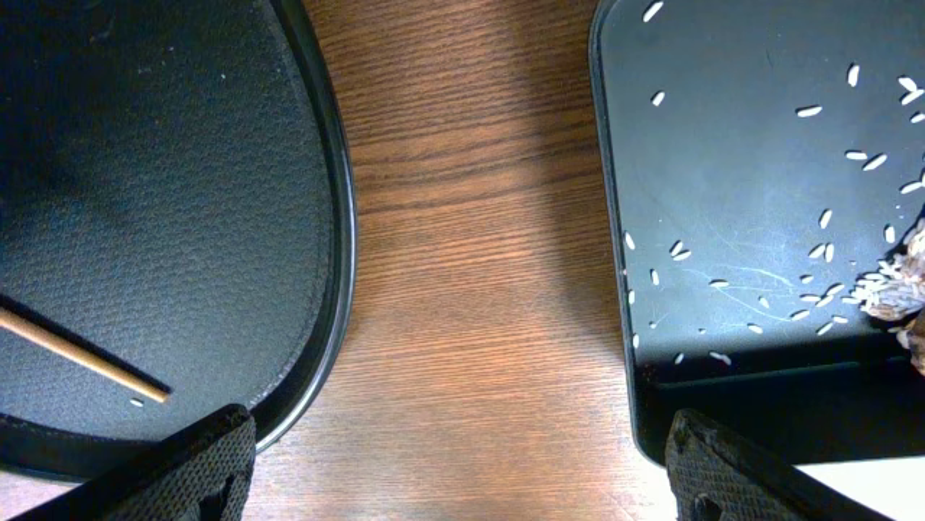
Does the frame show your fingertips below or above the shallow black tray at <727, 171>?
below
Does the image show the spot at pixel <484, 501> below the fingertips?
yes
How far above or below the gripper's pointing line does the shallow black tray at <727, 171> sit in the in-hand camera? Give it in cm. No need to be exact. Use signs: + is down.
-3
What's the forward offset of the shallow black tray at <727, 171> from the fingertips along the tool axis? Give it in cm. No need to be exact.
10
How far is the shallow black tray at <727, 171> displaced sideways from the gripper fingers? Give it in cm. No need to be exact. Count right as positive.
+10
